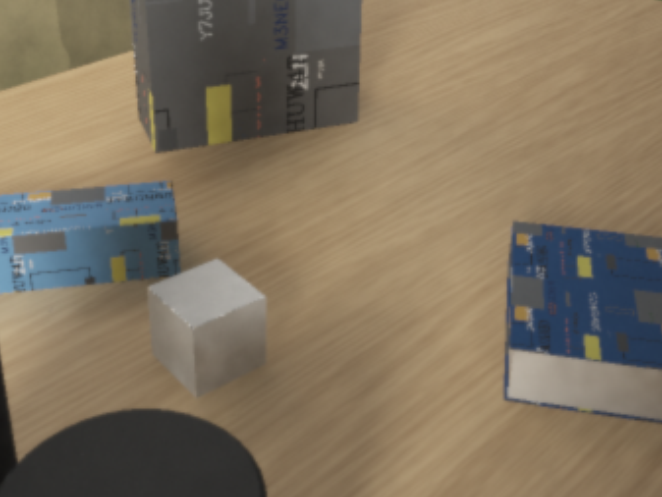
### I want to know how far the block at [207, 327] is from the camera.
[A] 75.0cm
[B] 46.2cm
B

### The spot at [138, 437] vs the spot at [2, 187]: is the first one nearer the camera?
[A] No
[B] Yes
B

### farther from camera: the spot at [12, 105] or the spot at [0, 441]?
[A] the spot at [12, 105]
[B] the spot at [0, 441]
A

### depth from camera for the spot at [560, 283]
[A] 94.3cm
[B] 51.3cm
B

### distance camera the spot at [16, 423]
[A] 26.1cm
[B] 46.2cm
B

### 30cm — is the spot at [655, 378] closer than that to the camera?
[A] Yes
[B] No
B

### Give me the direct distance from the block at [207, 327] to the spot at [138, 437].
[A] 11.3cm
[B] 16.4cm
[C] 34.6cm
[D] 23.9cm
B

